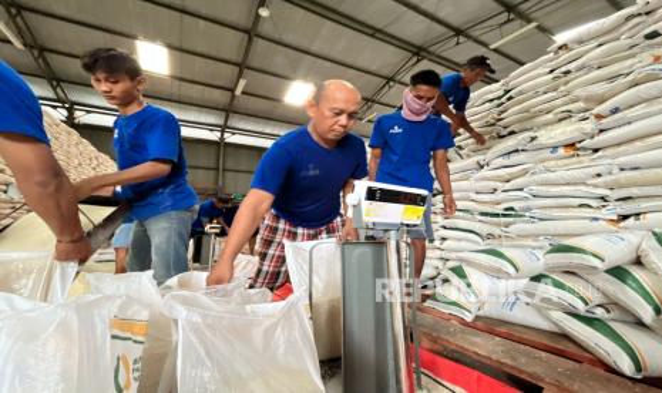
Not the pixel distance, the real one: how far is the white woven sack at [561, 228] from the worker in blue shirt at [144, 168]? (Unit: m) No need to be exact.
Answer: 2.4 m
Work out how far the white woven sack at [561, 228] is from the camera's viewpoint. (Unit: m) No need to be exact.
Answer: 2.4 m
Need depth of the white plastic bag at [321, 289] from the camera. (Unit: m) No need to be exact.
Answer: 1.5 m
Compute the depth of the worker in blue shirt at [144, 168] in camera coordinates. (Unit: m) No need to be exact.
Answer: 1.7 m
